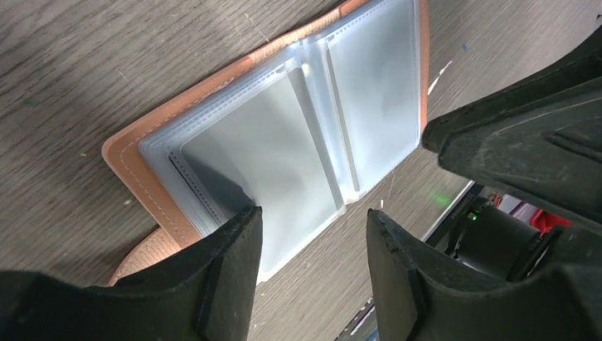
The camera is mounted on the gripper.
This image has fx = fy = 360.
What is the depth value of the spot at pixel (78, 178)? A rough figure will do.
It's 112 millimeters away.
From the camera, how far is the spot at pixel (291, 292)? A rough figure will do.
Roughly 217 millimeters from the viewpoint.
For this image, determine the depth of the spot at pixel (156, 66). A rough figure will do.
Somewhere near 112 millimeters.
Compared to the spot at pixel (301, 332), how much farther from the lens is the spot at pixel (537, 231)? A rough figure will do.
The spot at pixel (537, 231) is 61 millimeters farther back.
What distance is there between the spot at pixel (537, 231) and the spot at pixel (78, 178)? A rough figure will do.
Somewhere around 346 millimeters.
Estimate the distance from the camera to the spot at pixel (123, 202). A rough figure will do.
Depth: 124 millimeters.
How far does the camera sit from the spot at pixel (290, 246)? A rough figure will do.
About 184 millimeters.
